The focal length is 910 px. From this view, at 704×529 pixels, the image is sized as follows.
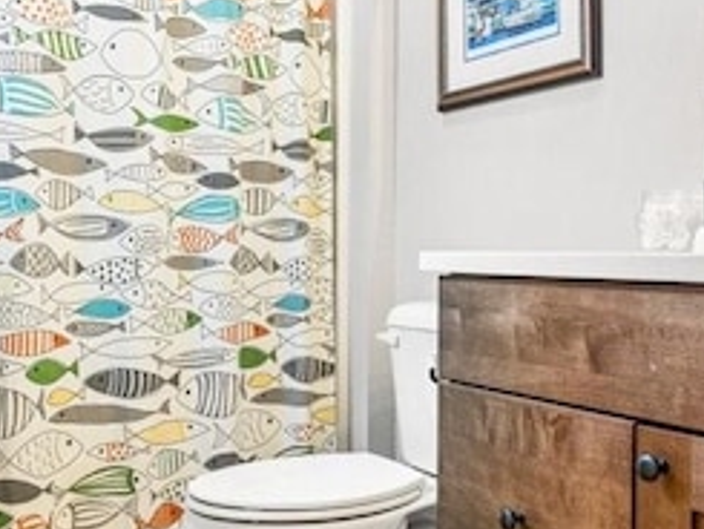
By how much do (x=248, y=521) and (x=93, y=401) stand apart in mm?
682

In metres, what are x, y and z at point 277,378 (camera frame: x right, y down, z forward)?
(-0.19, 0.29, 2.34)

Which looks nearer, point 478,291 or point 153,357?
point 478,291

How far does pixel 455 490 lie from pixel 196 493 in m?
0.61

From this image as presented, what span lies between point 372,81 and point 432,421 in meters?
0.91

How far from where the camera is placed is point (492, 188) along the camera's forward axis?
1966mm

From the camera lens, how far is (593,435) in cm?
103

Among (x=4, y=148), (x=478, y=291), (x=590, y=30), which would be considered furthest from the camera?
(x=4, y=148)

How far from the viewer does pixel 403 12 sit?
2.27 m

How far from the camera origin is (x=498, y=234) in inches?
76.5

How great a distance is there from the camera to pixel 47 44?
6.81 feet

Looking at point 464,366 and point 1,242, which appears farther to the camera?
point 1,242

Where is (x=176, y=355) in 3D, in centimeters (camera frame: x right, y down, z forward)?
(-42, 22, 222)

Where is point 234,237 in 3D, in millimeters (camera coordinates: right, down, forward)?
(-287, -69, 2280)

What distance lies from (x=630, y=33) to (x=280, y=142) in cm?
101

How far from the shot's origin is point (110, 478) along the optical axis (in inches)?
85.1

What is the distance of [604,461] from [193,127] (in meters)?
1.49

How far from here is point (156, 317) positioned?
2.19 metres

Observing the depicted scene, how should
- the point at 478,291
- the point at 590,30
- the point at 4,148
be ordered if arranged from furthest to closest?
the point at 4,148 > the point at 590,30 > the point at 478,291

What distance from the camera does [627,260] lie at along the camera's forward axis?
3.23ft

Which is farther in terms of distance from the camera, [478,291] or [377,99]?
[377,99]

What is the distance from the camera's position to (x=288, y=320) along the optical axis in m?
2.35

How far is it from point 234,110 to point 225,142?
84 mm
